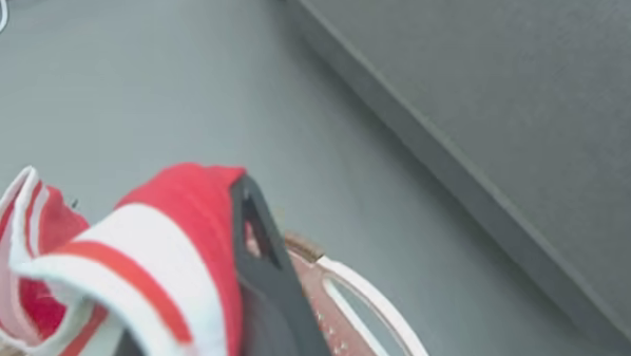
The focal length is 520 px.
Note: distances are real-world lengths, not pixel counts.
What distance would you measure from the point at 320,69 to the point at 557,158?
1.084 feet

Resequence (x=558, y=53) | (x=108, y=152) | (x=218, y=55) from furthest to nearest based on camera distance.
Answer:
(x=218, y=55)
(x=108, y=152)
(x=558, y=53)

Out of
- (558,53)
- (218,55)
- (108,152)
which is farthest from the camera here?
(218,55)

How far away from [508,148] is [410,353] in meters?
0.17

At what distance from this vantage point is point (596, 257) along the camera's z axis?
38.9cm

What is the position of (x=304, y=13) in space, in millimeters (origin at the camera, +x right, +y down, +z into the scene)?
(-12, -173, 539)

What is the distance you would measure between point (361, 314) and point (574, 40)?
0.957 feet

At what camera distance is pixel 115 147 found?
20.98 inches

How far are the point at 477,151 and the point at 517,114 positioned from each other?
0.176ft

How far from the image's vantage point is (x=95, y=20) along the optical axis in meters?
0.61

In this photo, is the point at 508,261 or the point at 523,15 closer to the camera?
the point at 523,15

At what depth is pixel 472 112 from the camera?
416mm

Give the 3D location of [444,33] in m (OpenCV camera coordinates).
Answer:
(0.095, -0.109, 0.400)

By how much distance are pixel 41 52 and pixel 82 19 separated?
7.1 centimetres

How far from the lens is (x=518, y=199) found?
1.381 feet

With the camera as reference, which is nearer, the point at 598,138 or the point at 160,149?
the point at 598,138

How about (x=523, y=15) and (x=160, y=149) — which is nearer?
(x=523, y=15)

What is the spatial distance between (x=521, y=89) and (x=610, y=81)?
0.06 meters

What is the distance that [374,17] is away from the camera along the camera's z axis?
0.45 meters

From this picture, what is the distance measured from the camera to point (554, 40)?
340mm

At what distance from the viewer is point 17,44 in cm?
57.4

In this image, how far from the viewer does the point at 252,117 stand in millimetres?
586

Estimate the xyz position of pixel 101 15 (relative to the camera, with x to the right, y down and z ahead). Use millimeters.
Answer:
(-272, -209, 621)
